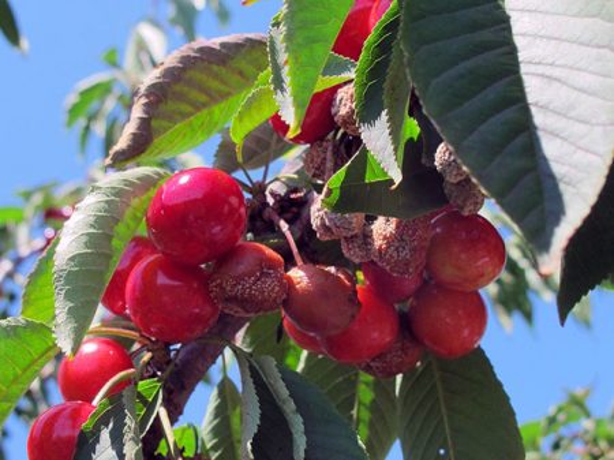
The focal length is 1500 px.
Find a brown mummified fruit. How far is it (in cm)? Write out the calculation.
Pixel: (249, 280)
Opposite edges: (212, 295), (283, 266)
Size in pixels = sqrt((283 - 212)**2 + (295 - 266)**2) = 77 px
Real size ~ 1.7 cm
Distance = focal length * real size / size in pixels = 1500 * 1.7 / 77 = 33.1 cm
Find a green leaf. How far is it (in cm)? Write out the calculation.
Pixel: (97, 247)
Opposite edges: (57, 343), (135, 168)
Size in pixels = sqrt((135 - 57)**2 + (343 - 168)**2) = 192 px
Real size ~ 4.3 cm
Distance = focal length * real size / size in pixels = 1500 * 4.3 / 192 = 33.6 cm
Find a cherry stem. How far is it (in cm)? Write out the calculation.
Pixel: (119, 333)
Opposite edges: (88, 331), (150, 340)
Size in pixels = sqrt((150 - 88)**2 + (340 - 331)**2) = 63 px
Real size ~ 1.5 cm
Distance = focal length * real size / size in pixels = 1500 * 1.5 / 63 = 35.7 cm
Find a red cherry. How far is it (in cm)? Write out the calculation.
Pixel: (197, 216)
Opposite edges: (156, 245), (239, 187)
Size in pixels = sqrt((239 - 156)**2 + (245 - 187)**2) = 101 px
Real size ~ 2.3 cm
Distance = focal length * real size / size in pixels = 1500 * 2.3 / 101 = 34.2 cm
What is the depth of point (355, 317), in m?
0.341
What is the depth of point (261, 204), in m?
0.369
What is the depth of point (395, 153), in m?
0.276
